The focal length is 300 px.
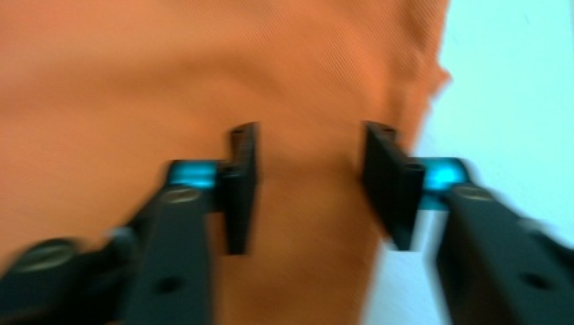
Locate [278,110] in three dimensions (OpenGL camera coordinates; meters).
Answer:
(-0.004, 0.023, -0.129)

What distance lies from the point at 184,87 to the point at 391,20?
10.1 centimetres

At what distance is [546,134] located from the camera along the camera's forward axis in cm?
13.7

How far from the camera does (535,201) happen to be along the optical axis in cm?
12.7

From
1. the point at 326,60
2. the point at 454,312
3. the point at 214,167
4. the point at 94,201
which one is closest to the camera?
the point at 454,312

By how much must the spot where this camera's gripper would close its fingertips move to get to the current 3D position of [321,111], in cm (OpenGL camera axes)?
(0.6, 2.8, -1.4)

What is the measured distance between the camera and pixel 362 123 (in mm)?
124

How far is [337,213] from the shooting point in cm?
11.0

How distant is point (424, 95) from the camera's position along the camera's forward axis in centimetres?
13.8

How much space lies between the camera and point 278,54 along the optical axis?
0.138m

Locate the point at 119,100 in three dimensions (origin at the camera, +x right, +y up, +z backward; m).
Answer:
(-0.074, 0.027, -0.131)

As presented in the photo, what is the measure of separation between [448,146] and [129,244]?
0.131 meters

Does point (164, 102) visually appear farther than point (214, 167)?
Yes

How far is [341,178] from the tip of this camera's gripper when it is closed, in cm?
1.4

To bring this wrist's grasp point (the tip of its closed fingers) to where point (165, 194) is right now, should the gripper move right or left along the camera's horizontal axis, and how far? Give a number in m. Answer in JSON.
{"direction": "left", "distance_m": 0.040}

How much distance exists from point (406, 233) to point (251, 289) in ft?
0.180

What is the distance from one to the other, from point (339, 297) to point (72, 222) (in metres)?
0.100

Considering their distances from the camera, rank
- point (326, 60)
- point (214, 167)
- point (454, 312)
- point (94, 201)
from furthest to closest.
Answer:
1. point (326, 60)
2. point (94, 201)
3. point (214, 167)
4. point (454, 312)

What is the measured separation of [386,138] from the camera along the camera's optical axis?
96mm

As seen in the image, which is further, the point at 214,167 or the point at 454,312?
the point at 214,167

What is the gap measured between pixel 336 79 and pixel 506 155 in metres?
0.085

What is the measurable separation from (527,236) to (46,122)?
168 millimetres

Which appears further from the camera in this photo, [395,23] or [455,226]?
[395,23]

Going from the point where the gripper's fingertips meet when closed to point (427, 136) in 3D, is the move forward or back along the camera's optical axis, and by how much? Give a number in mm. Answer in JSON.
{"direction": "forward", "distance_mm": 23}

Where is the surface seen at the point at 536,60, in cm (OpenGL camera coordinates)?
(13.0, 5.3, -15.1)

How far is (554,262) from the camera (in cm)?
5.4

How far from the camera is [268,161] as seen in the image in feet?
0.392
